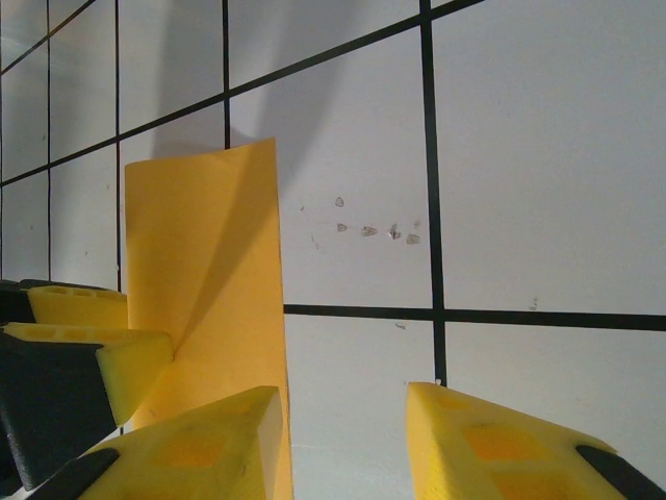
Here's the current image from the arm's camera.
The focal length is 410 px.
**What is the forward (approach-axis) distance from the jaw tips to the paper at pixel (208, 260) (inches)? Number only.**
4.3

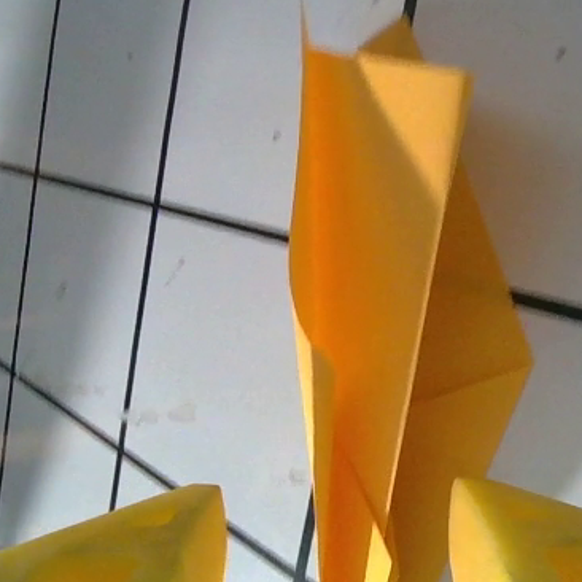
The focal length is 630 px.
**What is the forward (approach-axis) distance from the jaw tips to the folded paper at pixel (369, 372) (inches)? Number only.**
1.9

